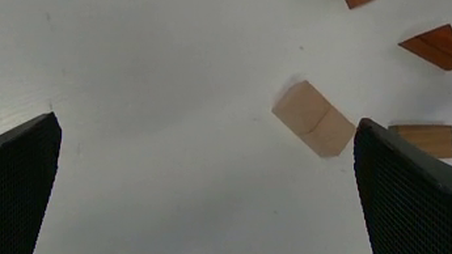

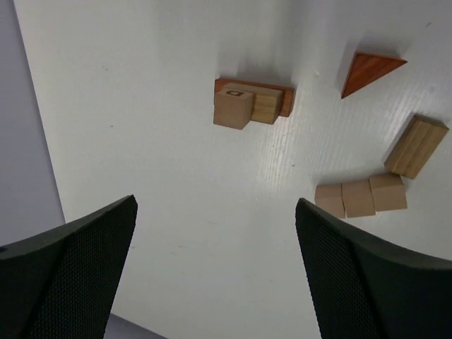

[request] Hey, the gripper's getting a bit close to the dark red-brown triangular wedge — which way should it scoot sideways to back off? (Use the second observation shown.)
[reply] left
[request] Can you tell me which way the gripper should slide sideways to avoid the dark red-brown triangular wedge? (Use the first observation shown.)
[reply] left
